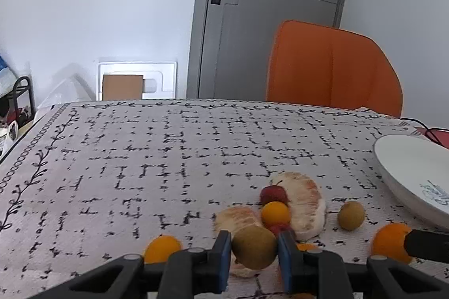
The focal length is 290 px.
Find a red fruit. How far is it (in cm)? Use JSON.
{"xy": [273, 192], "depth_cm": 26.8}
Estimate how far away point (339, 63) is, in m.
0.835
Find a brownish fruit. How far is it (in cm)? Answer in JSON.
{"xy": [253, 245], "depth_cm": 13.5}
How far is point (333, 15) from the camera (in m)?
1.635
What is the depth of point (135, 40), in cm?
145.2
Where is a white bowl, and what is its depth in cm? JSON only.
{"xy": [429, 178], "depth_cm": 37.2}
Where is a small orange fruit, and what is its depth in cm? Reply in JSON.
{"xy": [387, 242], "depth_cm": 21.5}
